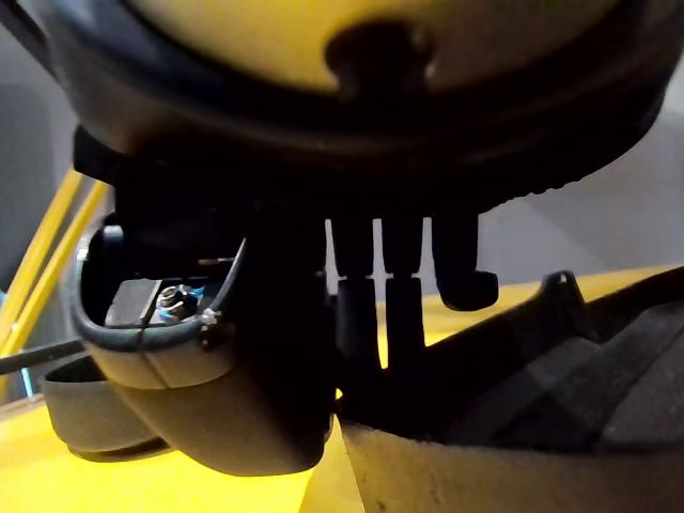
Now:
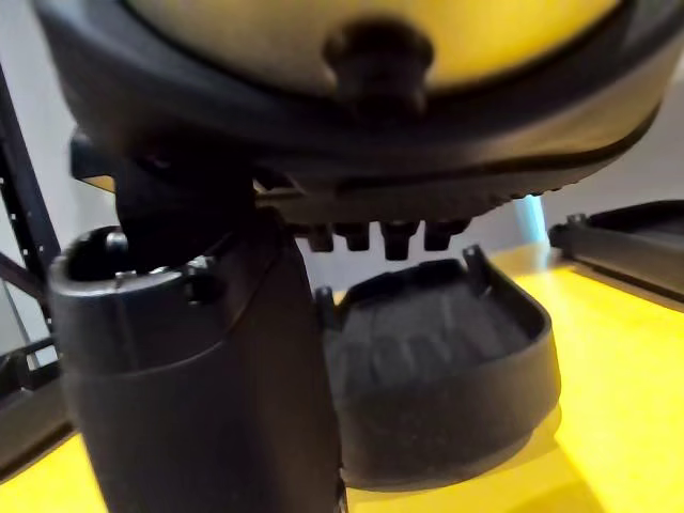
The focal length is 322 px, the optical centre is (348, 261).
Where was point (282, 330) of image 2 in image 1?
on the gripper
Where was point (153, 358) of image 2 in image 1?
moved
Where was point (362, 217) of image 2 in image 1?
on the gripper
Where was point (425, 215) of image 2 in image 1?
on the gripper
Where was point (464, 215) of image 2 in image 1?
on the gripper
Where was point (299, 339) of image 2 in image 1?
on the gripper
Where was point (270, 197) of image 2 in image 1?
on the gripper
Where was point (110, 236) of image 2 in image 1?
on the gripper
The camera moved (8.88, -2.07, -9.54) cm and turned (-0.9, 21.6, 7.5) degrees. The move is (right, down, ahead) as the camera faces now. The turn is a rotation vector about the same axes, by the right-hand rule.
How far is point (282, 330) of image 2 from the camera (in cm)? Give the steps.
Same point in image 1: it moves with the camera, so can't triangulate
Estimated depth ≈ 6.7 cm
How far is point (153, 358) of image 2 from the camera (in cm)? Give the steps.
Same point in image 1: it moved, so can't triangulate
Estimated depth ≈ 5.2 cm
